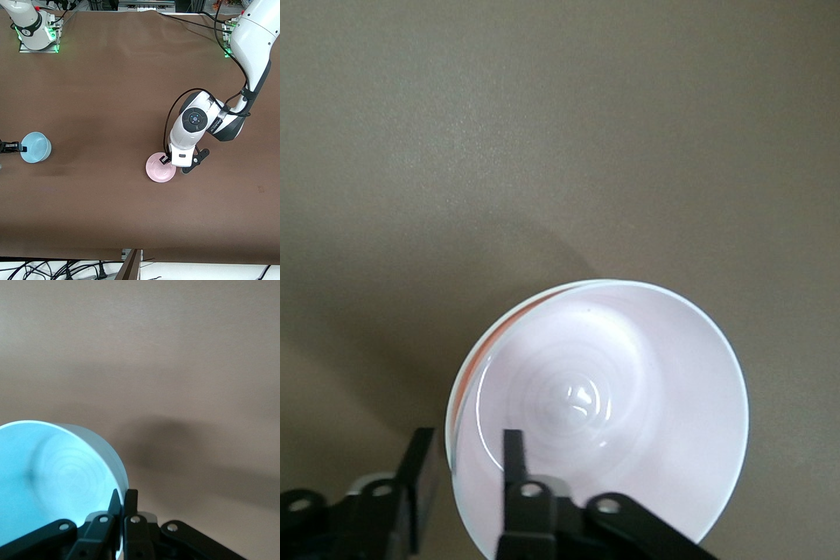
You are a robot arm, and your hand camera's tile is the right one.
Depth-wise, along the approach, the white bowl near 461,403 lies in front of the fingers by 0.03 m.
